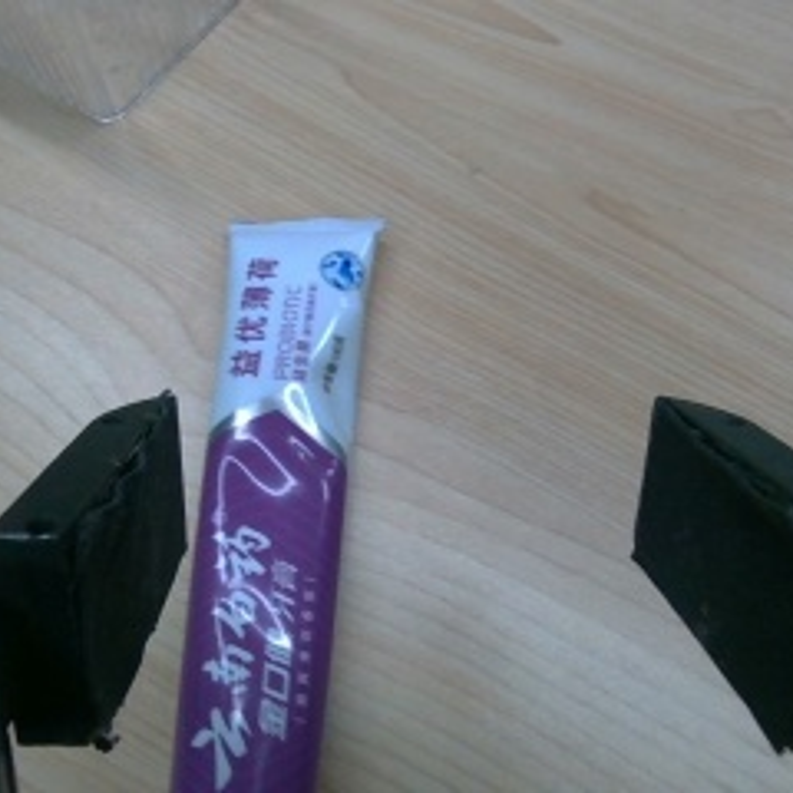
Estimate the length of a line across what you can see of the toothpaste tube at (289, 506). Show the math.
Actual span: about 3.4 cm
Endpoints: (203, 497), (344, 513)
Span in pixels = sqrt((344 - 203)^2 + (513 - 497)^2) = 142 px
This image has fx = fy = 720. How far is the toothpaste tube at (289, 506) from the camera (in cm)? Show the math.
Distance from the camera = focal length * actual span / span in pixels = 720 * 3.4 / 142 = 17.2 cm
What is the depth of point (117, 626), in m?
0.075
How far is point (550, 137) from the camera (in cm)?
23.3
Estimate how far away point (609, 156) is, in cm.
23.0
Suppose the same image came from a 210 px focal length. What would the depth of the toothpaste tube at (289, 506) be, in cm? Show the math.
Distance from the camera = focal length * actual span / span in pixels = 210 * 3.4 / 142 = 5.0 cm
